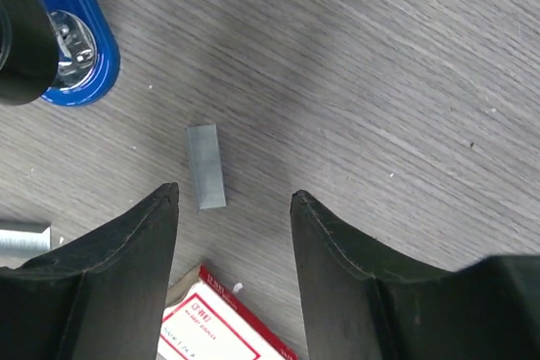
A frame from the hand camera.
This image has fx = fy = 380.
Q: How close are the fingertips to the red-and-white staple carton located at column 213, row 339, distance-wise? A rough figure will do.
A: Approx. 3 inches
